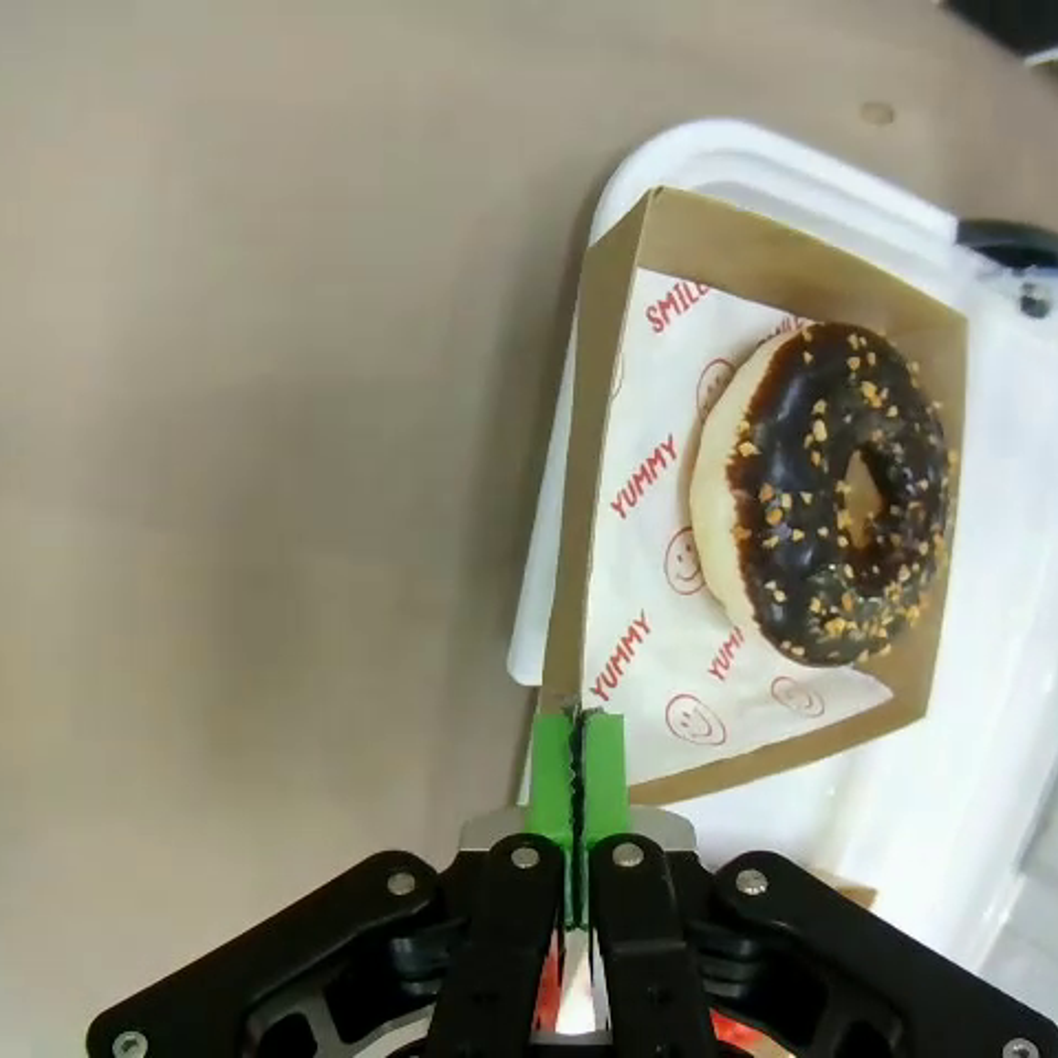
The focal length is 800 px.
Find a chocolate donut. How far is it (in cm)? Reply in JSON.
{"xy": [792, 519], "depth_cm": 17.5}
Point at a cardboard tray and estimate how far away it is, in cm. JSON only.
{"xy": [605, 375], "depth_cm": 15.0}
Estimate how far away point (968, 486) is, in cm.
30.0
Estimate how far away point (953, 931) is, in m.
0.373
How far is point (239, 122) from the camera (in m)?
0.198
